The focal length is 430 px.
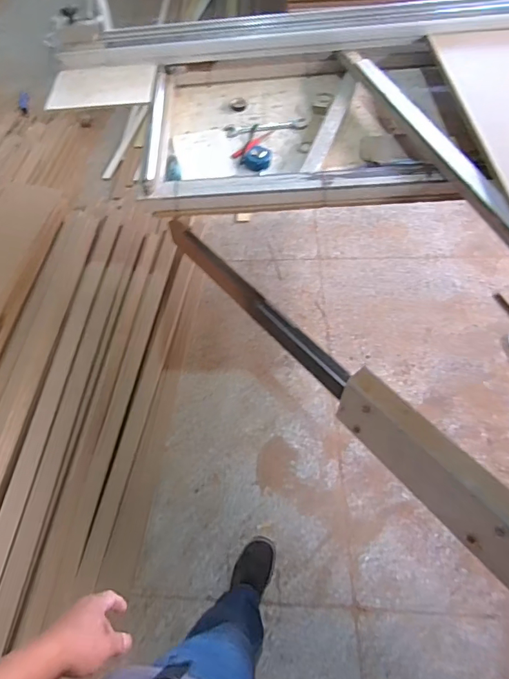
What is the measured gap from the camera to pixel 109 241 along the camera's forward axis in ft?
5.292

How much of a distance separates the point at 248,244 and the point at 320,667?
1357 millimetres

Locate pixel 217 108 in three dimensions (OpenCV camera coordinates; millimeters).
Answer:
(-105, -651, 1132)

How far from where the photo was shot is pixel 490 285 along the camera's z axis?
172.6 cm

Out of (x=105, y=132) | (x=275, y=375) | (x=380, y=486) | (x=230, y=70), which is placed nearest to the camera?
(x=230, y=70)

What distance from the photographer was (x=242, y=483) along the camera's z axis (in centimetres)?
137.5

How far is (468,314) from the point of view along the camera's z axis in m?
1.665

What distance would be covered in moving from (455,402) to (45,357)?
1346 millimetres

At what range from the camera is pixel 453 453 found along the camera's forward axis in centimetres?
96.2

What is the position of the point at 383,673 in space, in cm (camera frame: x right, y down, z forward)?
(29.8, 78.4, 118.8)

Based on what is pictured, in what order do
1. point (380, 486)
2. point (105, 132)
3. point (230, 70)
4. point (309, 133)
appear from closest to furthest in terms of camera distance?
1. point (309, 133)
2. point (230, 70)
3. point (380, 486)
4. point (105, 132)

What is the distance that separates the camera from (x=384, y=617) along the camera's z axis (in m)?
1.245

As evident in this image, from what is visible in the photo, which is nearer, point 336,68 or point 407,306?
point 336,68

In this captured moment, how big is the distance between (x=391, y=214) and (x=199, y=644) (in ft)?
5.369

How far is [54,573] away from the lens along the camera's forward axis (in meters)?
1.161

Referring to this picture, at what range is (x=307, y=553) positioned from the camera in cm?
131.3

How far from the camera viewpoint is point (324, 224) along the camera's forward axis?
1832 mm

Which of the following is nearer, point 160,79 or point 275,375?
point 160,79

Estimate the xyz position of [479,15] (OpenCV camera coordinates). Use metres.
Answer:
(0.604, -0.873, 1.123)

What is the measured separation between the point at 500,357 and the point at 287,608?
103.8 centimetres

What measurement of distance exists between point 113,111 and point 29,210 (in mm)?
878

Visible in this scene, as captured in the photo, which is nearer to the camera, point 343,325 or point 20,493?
point 20,493

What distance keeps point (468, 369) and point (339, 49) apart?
1.103 m
